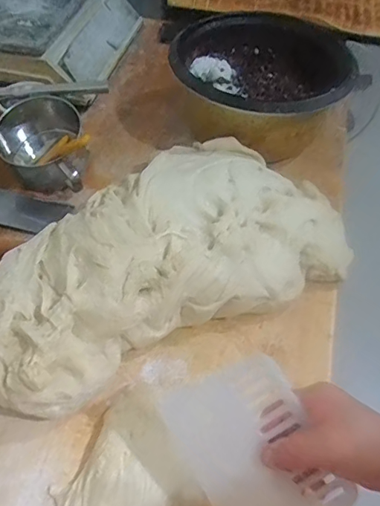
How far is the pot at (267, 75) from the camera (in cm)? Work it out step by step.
Edge pixels: (174, 75), (370, 75)
True size ≈ 32.7 cm
Size in the image = 370 − 174 = 196 px
Focal length ≈ 470 px
Distance = focal length × true size ÷ size in the image = 470 × 32.7 ÷ 196 = 78.4 cm
